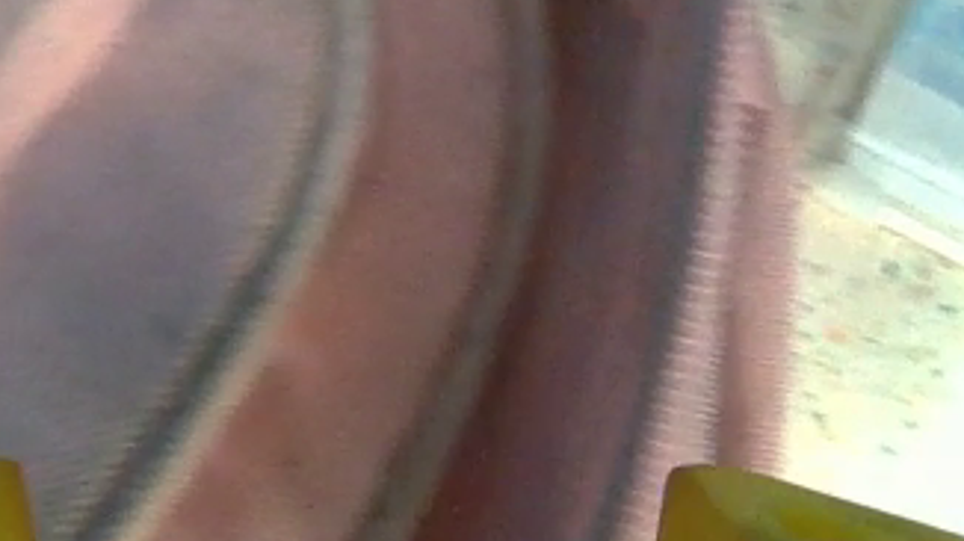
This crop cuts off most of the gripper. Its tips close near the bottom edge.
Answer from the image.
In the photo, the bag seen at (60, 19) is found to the left of the gripper.
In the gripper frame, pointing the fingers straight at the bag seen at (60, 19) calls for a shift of 0.03 metres to the left and 0.03 metres up.
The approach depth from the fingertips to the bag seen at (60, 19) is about 0.04 metres.
